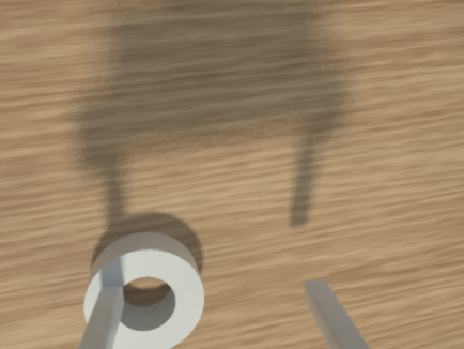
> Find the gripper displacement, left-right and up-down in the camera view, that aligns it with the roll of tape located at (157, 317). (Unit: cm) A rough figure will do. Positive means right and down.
[-3, 2]
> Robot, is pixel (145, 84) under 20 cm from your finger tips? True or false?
true
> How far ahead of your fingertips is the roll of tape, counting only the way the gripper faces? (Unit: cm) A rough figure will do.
1
